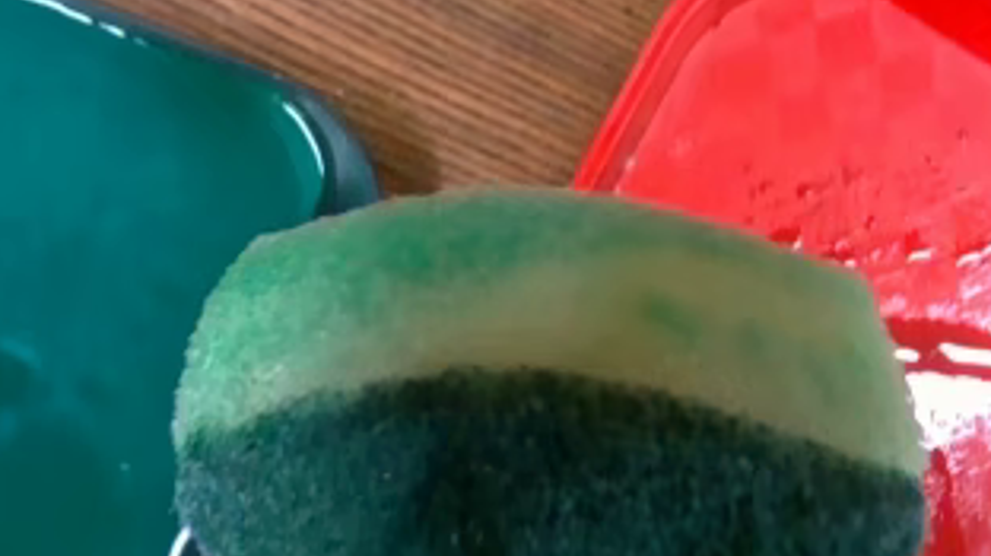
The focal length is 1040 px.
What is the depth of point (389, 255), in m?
0.079
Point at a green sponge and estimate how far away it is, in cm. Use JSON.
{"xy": [544, 424], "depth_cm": 7.2}
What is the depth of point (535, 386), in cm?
7.2
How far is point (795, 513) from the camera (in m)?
0.077
